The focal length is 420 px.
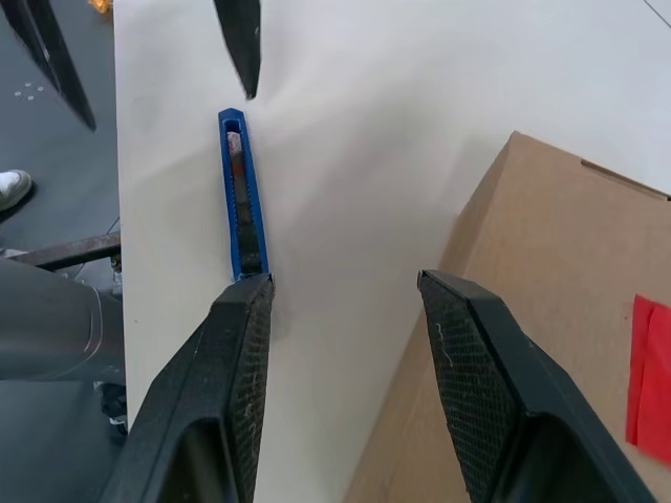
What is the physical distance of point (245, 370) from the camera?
0.07 metres

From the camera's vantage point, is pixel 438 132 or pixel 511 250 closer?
pixel 511 250

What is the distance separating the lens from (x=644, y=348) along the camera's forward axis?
11.7 cm

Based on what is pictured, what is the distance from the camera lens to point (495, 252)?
5.21 inches

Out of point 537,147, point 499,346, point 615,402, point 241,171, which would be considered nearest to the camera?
point 499,346

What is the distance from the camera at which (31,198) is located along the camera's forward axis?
3.244ft

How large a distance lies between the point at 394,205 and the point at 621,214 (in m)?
0.10

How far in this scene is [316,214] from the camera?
0.670 feet

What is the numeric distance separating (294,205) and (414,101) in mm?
105

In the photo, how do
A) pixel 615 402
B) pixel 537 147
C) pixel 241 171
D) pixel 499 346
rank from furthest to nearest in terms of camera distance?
pixel 241 171 > pixel 537 147 > pixel 615 402 > pixel 499 346

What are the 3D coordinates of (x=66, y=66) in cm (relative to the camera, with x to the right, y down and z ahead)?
(-9.9, -7.0, 15.6)

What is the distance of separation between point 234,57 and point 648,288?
0.18 metres

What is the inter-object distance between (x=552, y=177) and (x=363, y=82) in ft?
0.46

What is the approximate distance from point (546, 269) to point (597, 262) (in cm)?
1.8

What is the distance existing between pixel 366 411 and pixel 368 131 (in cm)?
14.8

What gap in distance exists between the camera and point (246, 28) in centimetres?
17.3

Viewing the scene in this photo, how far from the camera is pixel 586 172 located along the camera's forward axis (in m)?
0.15

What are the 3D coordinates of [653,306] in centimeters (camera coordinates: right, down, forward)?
(10.0, 1.8, 12.4)

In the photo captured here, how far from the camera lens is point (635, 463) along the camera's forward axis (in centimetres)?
10.3

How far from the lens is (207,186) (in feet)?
0.68

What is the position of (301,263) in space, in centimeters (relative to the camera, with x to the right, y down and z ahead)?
(-1.1, 0.7, 19.1)

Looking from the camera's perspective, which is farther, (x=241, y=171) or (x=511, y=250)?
(x=241, y=171)
